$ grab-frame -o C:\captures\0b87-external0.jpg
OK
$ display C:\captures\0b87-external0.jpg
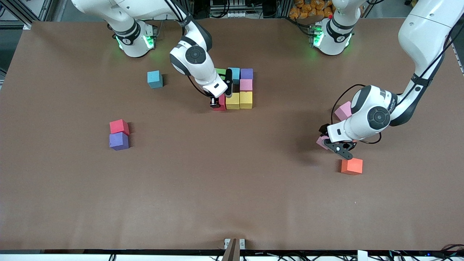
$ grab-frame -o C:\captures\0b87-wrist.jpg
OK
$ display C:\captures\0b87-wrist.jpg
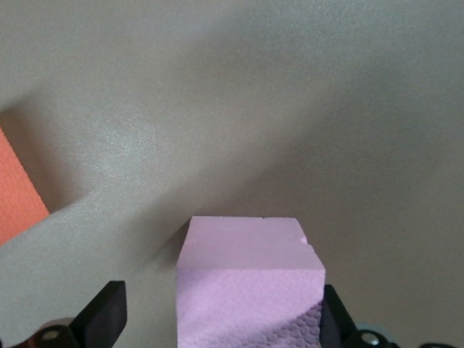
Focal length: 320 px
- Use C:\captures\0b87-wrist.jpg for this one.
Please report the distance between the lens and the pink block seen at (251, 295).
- 126 millimetres
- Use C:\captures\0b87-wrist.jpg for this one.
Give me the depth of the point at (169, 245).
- 187 millimetres
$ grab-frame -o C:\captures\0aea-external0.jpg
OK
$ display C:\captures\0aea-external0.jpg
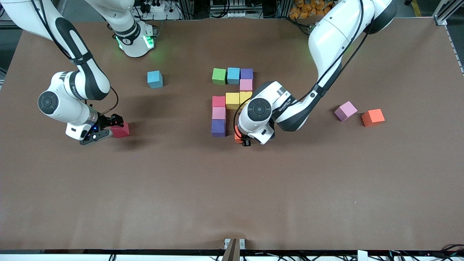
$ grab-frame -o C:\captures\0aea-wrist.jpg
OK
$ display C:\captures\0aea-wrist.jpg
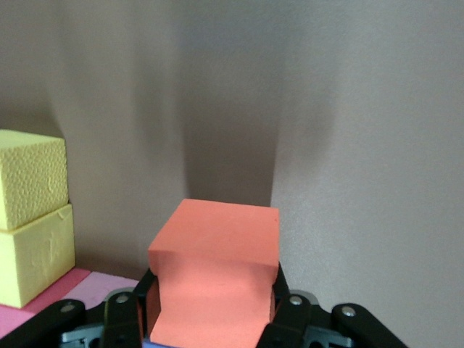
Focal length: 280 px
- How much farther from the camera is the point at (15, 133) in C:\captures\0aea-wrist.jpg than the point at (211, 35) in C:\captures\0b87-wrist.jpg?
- 69 millimetres
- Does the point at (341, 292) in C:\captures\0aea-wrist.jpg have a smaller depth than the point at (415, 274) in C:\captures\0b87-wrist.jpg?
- no
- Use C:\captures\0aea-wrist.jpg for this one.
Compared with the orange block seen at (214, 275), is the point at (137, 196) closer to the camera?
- no
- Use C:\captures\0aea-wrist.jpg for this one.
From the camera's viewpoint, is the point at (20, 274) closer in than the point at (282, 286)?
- no
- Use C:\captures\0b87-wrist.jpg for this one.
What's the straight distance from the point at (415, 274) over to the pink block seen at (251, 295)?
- 131 millimetres
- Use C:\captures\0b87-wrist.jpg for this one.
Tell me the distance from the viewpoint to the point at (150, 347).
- 199 millimetres
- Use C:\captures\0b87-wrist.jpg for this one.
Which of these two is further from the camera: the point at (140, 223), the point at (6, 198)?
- the point at (140, 223)
